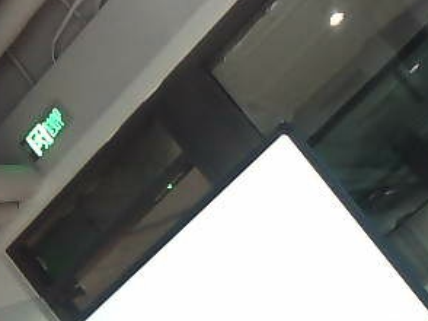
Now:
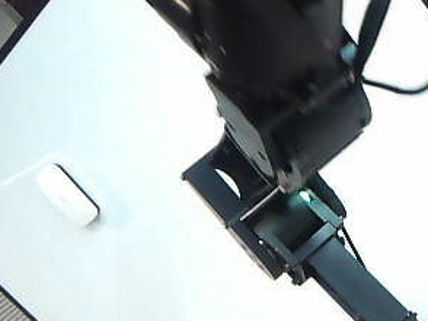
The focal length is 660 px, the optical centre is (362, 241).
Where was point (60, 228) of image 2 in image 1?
out of view
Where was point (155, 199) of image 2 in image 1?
out of view
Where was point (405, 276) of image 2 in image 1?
out of view
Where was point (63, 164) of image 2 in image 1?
out of view
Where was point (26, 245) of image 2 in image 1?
out of view
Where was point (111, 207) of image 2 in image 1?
out of view
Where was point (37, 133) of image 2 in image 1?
out of view
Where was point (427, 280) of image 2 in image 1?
out of view
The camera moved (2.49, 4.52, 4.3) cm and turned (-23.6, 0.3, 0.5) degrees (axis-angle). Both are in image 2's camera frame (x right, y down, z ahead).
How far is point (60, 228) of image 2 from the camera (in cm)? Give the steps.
Match in image 1: out of view, so can't triangulate
Depth ≈ 134.0 cm
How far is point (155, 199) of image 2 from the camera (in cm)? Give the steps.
Match in image 1: out of view, so can't triangulate
Depth ≈ 124.2 cm
